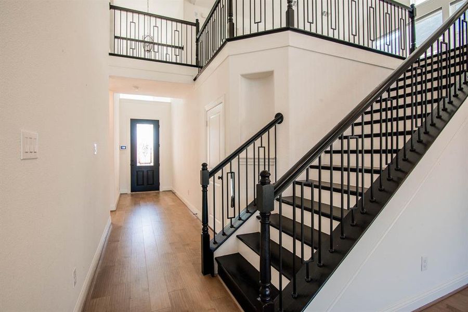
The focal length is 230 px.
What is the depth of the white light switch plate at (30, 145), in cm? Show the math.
Endpoints: (29, 131), (29, 159)
Real size ≈ 13.2 cm
Apparent size = 159 - 131 = 28 px
Distance = focal length × real size / apparent size = 230 × 13.2 / 28 = 108.4 cm
